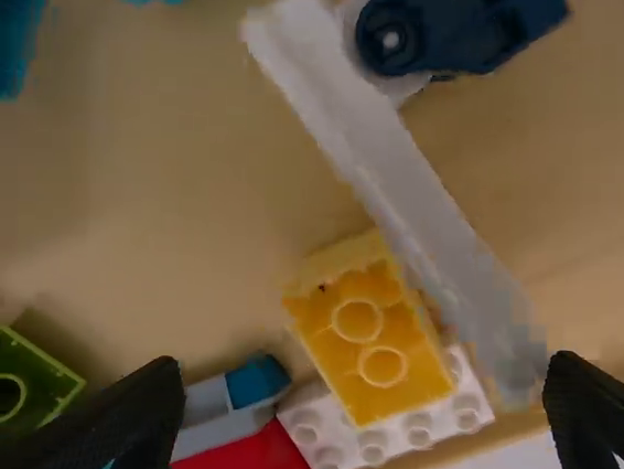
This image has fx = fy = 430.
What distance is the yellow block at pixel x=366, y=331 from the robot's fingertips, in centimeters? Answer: about 2.2 cm
